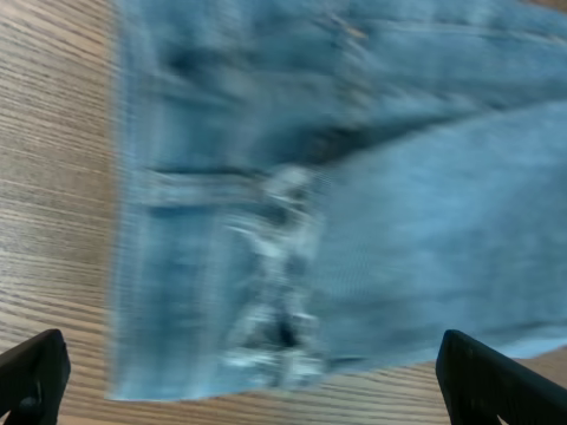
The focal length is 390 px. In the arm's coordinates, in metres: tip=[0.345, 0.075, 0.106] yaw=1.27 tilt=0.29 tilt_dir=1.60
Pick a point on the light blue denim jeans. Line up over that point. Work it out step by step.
Light blue denim jeans: pixel (375, 155)
Where the gripper would land: (194, 198)
Error right in the picture ~ 0.108 m
Error up in the picture ~ 0.018 m
Picture right, in the arm's axes = (cos(yaw), sin(yaw)) = (cos(1.27), sin(1.27)) = (0.296, 0.955)
Picture up, in the arm's axes = (-sin(yaw), cos(yaw)) = (-0.955, 0.296)
Move = error right * picture right + error up * picture up = 0.108 * (0.296, 0.955) + 0.018 * (-0.955, 0.296) = (0.015, 0.108) m
Target = tip + move = (0.345, 0.075) + (0.015, 0.108) = (0.360, 0.183) m
Distance to move = sqrt(0.015**2 + 0.108**2) = 0.109 m
Lined up to begin with (within 0.02 m)? 0.109 >= 0.02, so no
